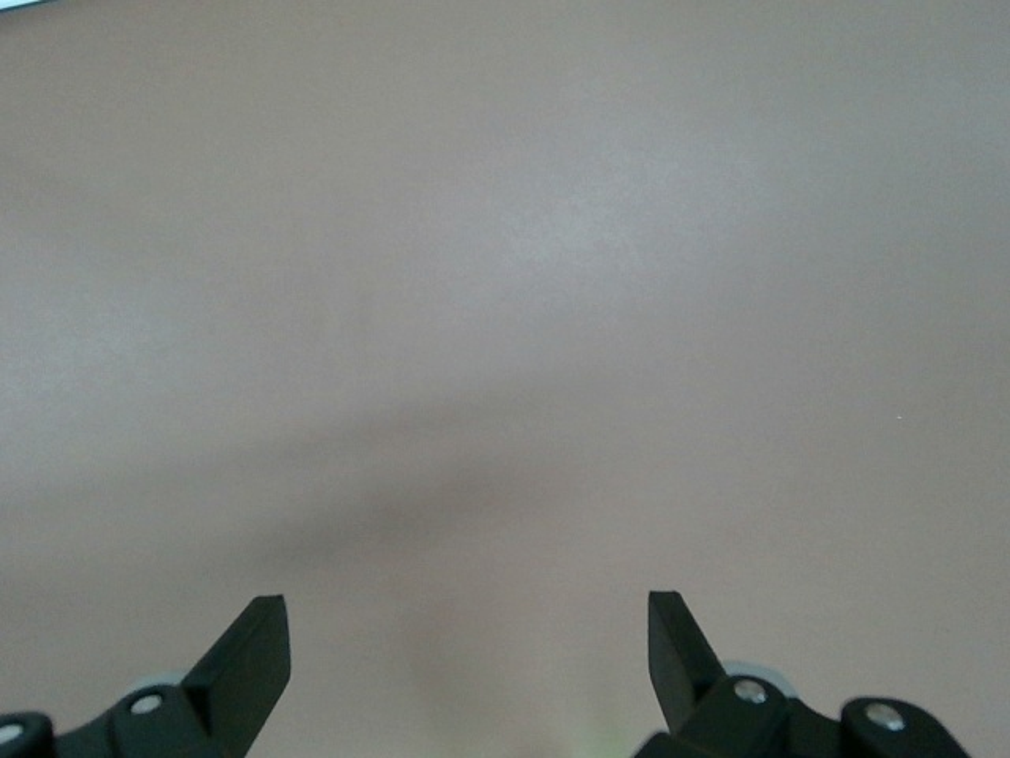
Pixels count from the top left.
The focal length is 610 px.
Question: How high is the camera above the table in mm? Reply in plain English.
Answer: It's 634 millimeters up.

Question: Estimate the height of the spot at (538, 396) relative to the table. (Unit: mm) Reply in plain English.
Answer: Its height is 0 millimeters.

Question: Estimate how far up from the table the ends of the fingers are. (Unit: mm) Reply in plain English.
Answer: The drop is 480 millimeters.

